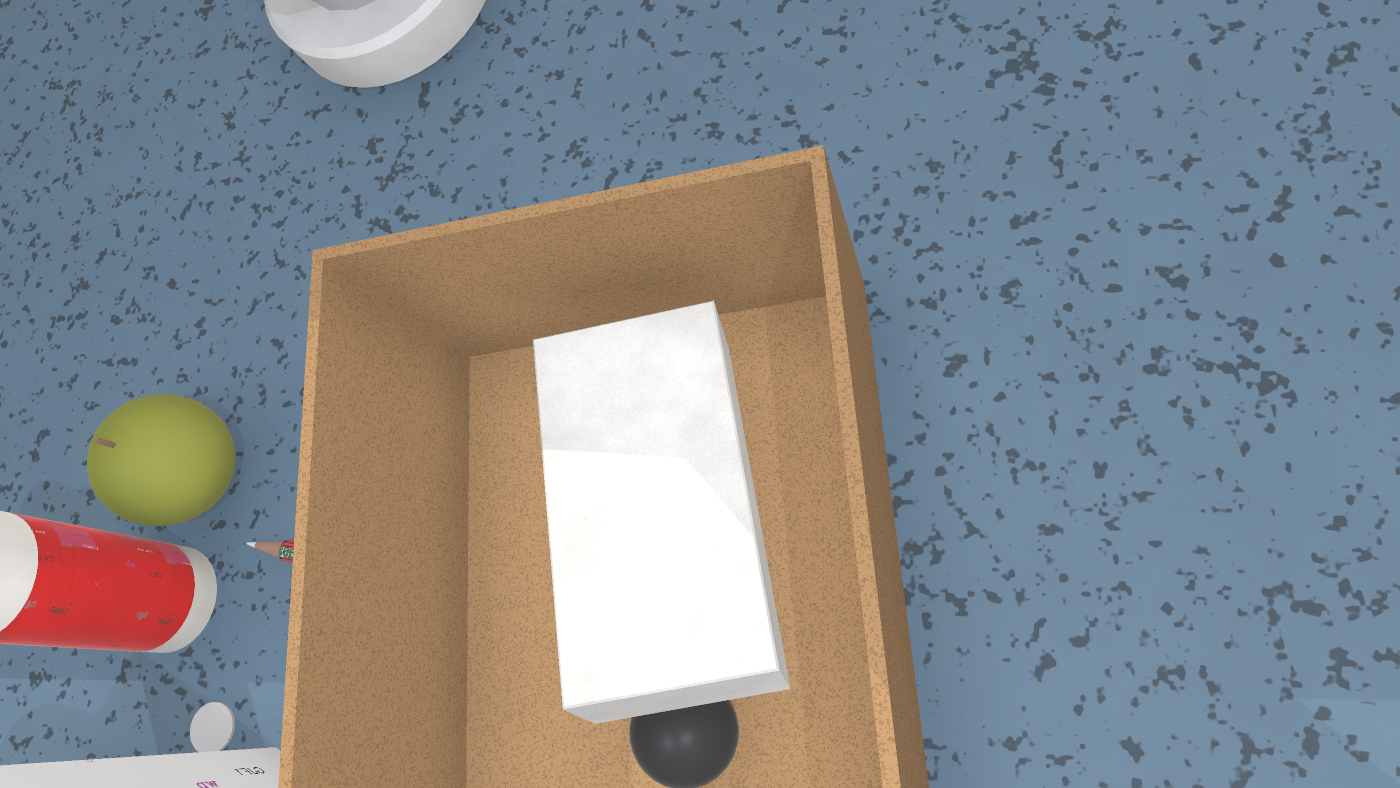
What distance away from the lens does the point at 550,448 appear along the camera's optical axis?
37.6 centimetres

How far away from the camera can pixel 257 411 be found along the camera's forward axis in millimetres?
517

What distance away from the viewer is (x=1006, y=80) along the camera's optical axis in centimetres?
45.6

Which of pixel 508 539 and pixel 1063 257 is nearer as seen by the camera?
pixel 1063 257

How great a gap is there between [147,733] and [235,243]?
26.1 centimetres

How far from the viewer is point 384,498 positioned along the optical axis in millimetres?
397

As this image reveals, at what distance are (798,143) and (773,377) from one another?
0.119m

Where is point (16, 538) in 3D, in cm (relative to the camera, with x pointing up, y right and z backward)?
(-5.8, -27.3, -39.5)

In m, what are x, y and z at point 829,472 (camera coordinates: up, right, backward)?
(-0.034, 0.055, -0.422)

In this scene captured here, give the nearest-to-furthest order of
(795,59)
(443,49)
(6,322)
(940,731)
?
(940,731)
(795,59)
(443,49)
(6,322)

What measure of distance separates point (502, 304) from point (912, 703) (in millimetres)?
234

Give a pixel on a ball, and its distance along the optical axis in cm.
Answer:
(686, 743), 36.5 cm

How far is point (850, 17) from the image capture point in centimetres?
48.8

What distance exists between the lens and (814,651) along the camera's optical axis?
1.320ft

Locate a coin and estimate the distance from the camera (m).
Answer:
(212, 727), 0.468 m

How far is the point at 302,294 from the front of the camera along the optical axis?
1.742ft

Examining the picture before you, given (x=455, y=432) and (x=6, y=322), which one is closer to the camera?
(x=455, y=432)

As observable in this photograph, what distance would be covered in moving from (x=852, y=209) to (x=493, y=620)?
0.818 feet

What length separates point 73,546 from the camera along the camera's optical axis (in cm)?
42.0
